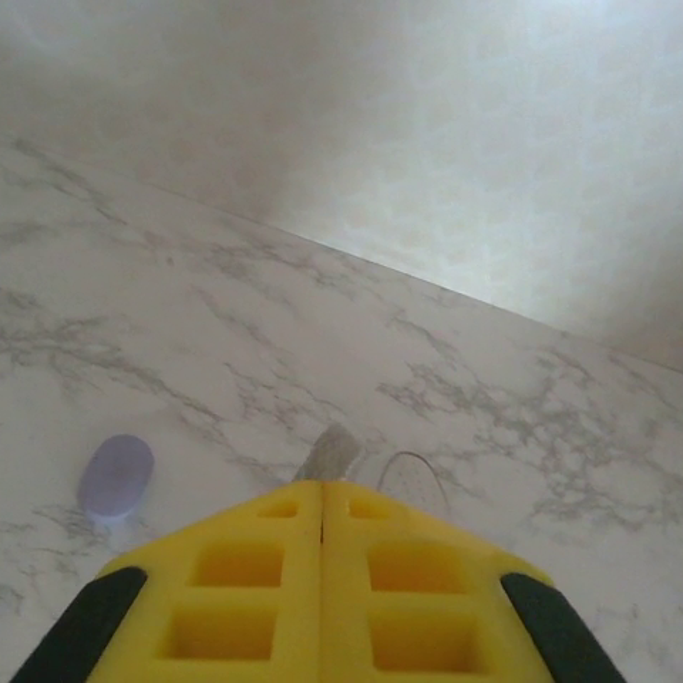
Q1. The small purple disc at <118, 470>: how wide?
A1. 1.6 inches

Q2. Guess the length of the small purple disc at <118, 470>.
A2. 2.4 inches, roughly.

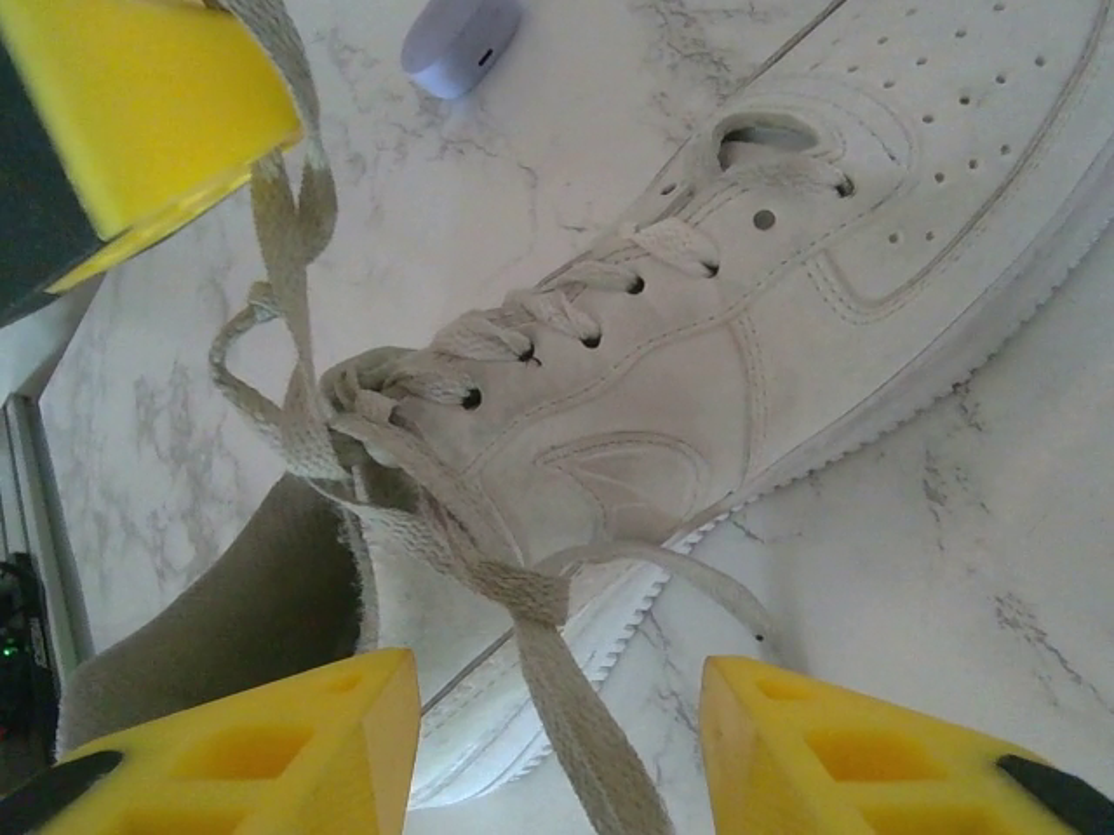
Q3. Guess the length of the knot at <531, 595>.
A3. 0.7 inches, roughly.

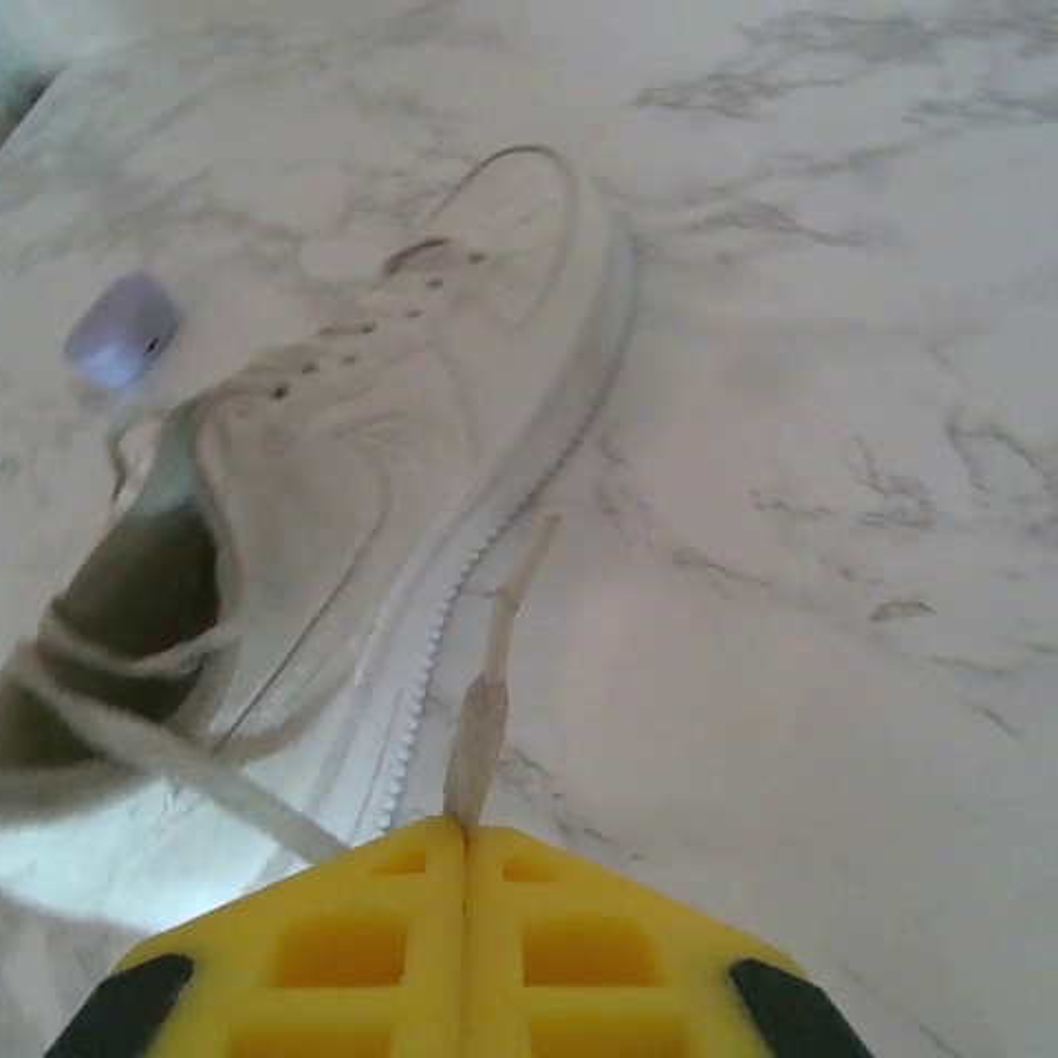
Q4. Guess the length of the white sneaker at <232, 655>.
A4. 9.7 inches, roughly.

